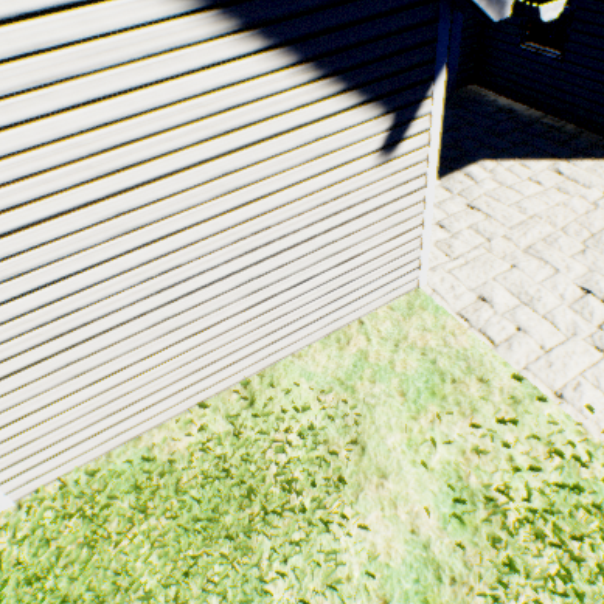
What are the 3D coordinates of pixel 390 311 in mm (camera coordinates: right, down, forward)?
(1103, 103, 6145)

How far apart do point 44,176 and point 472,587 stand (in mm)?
4347

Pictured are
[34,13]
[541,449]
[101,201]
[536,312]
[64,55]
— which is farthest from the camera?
[536,312]

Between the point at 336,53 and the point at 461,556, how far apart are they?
4206 millimetres

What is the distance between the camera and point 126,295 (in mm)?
4178

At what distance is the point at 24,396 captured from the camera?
4261mm

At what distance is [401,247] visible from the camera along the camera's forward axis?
5.71 meters

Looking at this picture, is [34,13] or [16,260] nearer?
[34,13]

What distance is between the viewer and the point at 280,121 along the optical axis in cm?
393

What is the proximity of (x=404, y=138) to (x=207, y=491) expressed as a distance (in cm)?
386

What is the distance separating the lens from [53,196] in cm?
340

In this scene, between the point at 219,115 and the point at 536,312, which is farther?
the point at 536,312

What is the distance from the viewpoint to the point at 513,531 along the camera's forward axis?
14.0ft

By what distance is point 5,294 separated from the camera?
3.64 m

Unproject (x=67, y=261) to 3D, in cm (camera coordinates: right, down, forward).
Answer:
(-174, -31, 373)

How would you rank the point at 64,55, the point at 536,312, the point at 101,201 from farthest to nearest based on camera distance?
the point at 536,312
the point at 101,201
the point at 64,55

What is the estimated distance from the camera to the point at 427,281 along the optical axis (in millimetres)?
6422

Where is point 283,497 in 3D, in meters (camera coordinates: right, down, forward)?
(-0.17, 1.79, 4.67)

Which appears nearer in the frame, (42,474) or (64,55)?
(64,55)

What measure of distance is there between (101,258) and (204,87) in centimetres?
151

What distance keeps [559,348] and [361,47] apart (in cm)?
384

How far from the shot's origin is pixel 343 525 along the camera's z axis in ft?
14.5

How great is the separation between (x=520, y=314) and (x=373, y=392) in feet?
6.81
